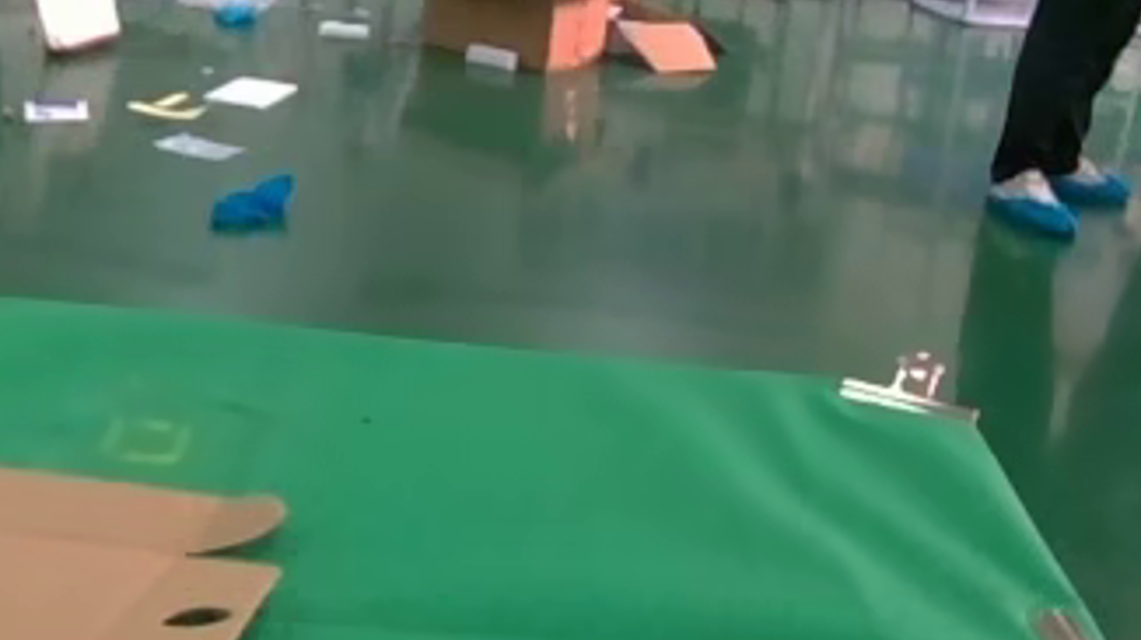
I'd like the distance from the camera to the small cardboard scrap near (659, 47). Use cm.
Somewhere near 465.8 cm.
